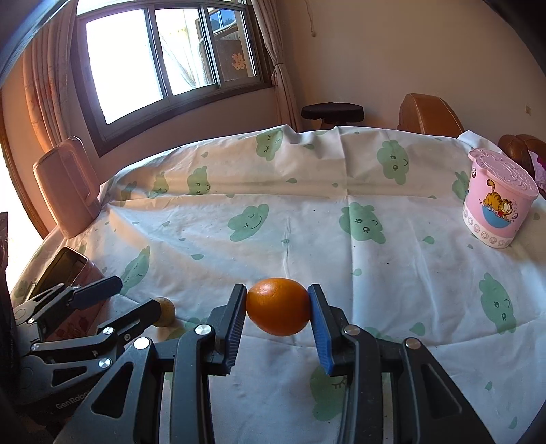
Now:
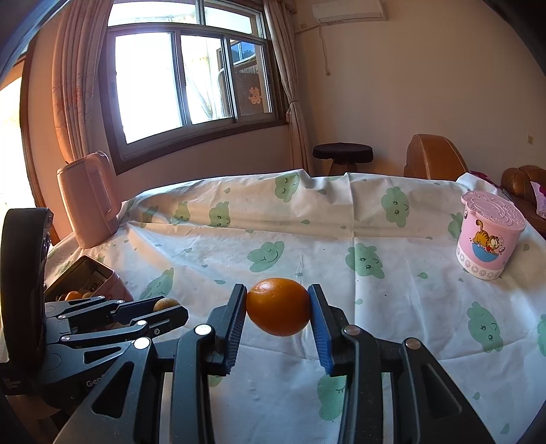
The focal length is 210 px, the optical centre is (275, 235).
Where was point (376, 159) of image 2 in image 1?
[367, 118]
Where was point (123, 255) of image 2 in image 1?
[104, 239]
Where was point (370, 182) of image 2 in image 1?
[363, 135]
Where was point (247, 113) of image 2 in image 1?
[231, 78]
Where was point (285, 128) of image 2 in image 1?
[271, 91]
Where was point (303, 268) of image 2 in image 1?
[290, 233]
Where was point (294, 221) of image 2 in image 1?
[279, 180]
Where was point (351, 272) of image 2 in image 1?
[347, 237]
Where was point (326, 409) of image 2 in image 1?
[321, 408]
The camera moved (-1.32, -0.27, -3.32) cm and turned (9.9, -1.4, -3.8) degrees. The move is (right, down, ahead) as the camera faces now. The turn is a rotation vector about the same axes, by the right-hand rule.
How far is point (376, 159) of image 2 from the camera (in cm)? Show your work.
In image 1: (367, 118)
Lens distortion: too large to triangulate
Estimated depth ~ 203.5 cm
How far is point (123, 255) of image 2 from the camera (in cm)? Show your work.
In image 1: (104, 239)
Lens distortion: too large to triangulate
Estimated depth ~ 31.2 cm
